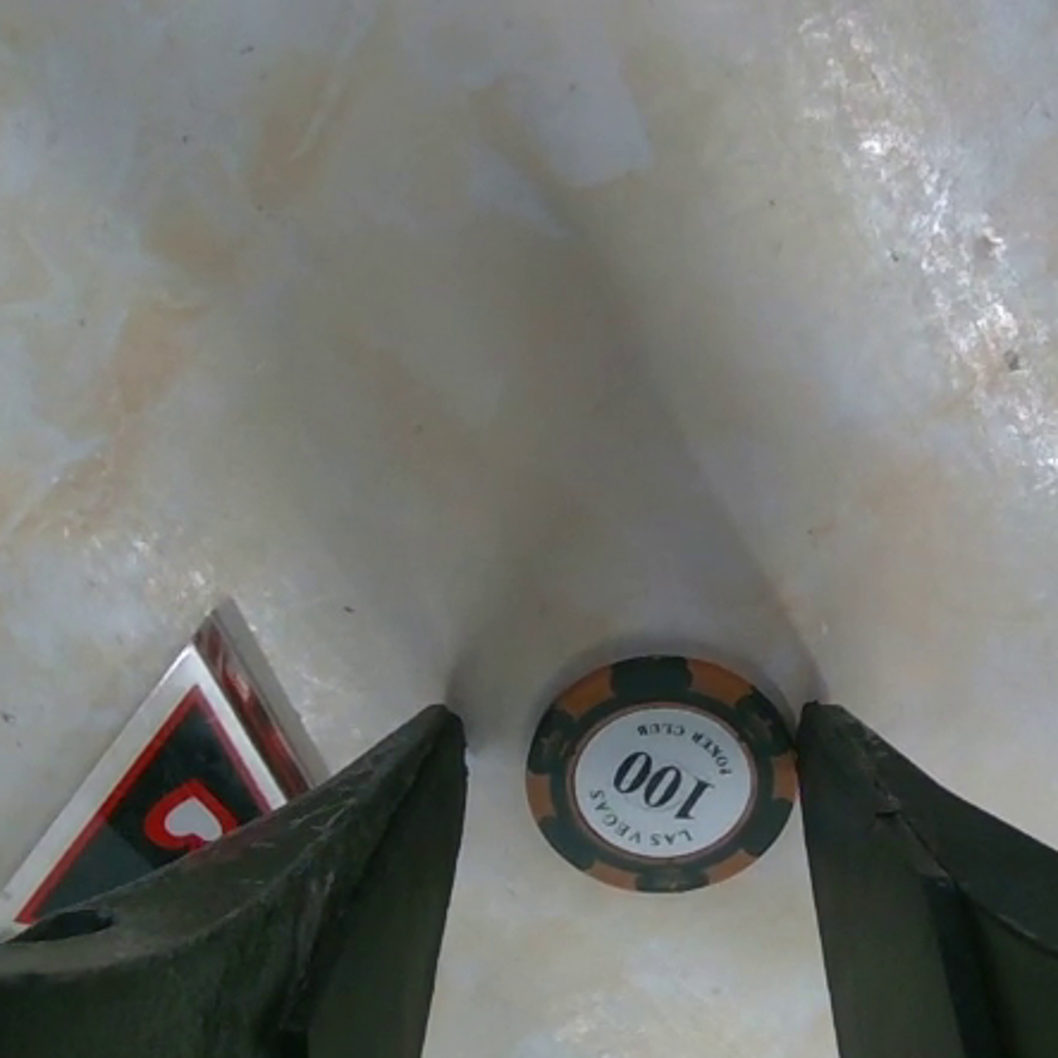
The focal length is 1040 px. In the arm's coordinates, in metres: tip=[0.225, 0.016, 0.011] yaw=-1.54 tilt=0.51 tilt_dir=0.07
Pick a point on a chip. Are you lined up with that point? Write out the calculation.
Chip: at (665, 751)
Spot straight below the gripper: (635, 722)
Gap right in the image ~ 0.004 m
Gap up in the image ~ -0.003 m
Image right, in the arm's axes = (cos(yaw), sin(yaw)) = (cos(-1.54), sin(-1.54)) = (0.031, -1.000)
Image up, in the arm's axes = (-sin(yaw), cos(yaw)) = (1.000, 0.031)
Move = gap right * image right + gap up * image up = 0.004 * (0.031, -1.000) + (-0.003) * (1.000, 0.031) = (-0.003, -0.004) m
New position = tip + move = (0.225, 0.016) + (-0.003, -0.004) = (0.222, 0.012) m
Length of the move = sqrt((-0.003)**2 + (-0.004)**2) = 0.005 m
Lined up (within 0.02 m)? 0.005 < 0.02, so yes
